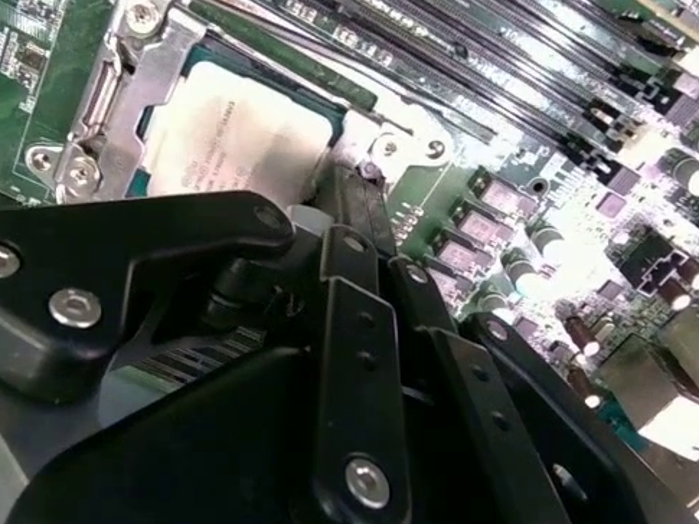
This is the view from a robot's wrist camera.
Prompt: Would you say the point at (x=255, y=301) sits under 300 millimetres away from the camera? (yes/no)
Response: Yes.

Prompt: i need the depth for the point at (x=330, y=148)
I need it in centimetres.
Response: Approx. 15 centimetres.

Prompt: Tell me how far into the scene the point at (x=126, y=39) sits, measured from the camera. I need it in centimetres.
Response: Approx. 14 centimetres.

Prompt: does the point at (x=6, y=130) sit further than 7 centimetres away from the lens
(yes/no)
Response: Yes.

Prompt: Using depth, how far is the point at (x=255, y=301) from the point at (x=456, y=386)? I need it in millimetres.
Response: Approx. 42 millimetres.

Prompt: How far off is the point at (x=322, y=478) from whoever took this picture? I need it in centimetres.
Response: Approx. 6 centimetres.

